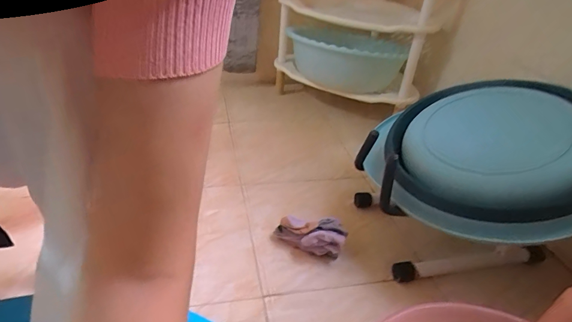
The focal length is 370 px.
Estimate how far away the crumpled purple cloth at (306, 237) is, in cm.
67.3
